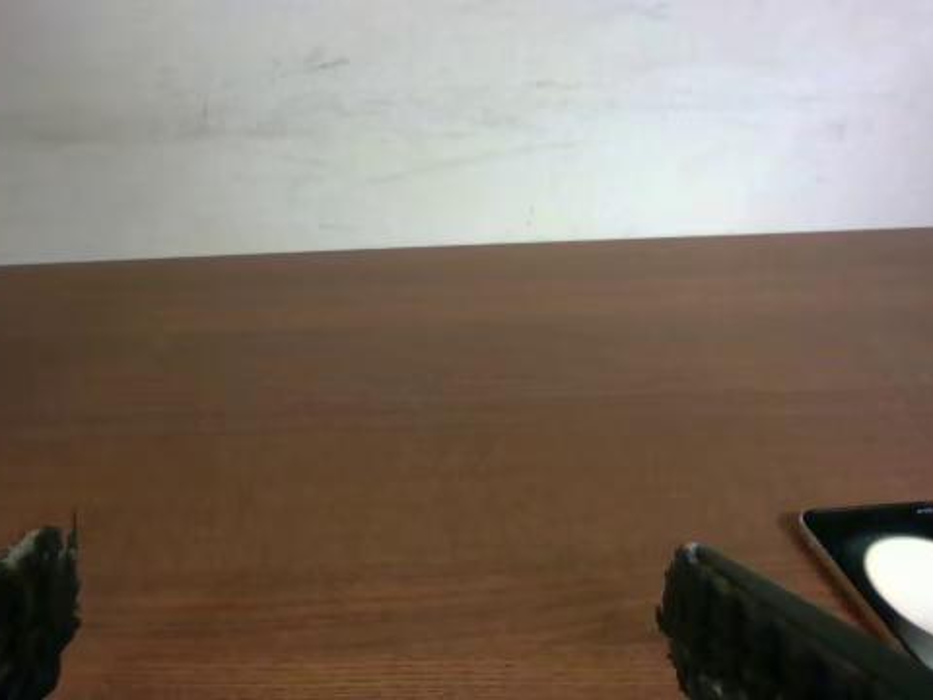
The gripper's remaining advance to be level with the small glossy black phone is 137 mm.
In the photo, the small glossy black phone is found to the right of the gripper.
